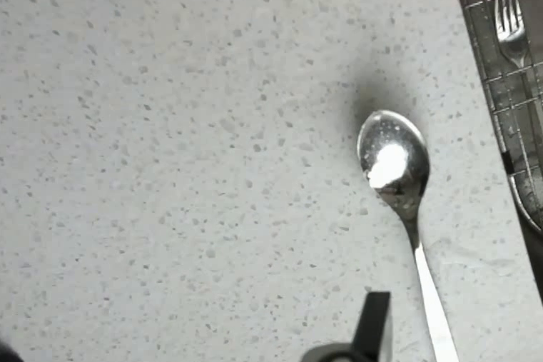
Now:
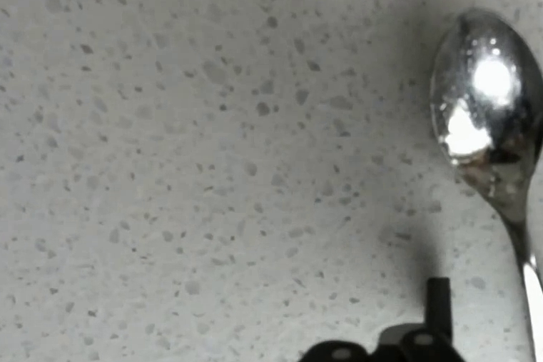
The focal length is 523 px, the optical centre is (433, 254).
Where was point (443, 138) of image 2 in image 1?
[366, 174]
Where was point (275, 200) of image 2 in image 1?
[264, 203]
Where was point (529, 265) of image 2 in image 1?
[419, 251]
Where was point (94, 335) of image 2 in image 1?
[146, 281]
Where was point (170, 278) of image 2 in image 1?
[196, 248]
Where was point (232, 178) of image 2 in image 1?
[237, 188]
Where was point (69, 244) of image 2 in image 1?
[132, 224]
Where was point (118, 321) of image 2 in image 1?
[162, 273]
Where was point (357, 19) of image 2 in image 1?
[316, 98]
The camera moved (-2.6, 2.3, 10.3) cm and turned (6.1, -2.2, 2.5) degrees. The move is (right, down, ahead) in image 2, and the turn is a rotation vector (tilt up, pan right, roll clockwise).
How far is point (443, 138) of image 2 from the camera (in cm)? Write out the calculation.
Same point in image 1: (366, 174)
Lens distortion: small
Corrected for the turn = (366, 174) rotated by (-6.1, 2.2, -2.5) degrees = (385, 233)
Shift in y = 233 − 138 = 95 px
Pixels from centre = 233 − 254 = -21 px
Depth = (focal length × move down − pixels from centre × move ahead) / shift = (523 × 2.3 − (-21) × 10.3) / 95 = (1202.9 − (-216.3)) / 95 = 1419.2 / 95 = 14.9 cm
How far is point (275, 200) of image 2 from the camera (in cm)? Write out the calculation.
Same point in image 1: (264, 203)
Lens distortion: small
Corrected for the turn = (264, 203) rotated by (-6.1, 2.2, -2.5) degrees = (286, 266)
Shift in y = 266 − 200 = 66 px
Pixels from centre = 266 − 254 = 12 px
Depth = (focal length × move down − pixels from centre × move ahead) / shift = (523 × 2.3 − 12 × 10.3) / 66 = (1202.9 − 123.6) / 66 = 1079.3 / 66 = 16.4 cm
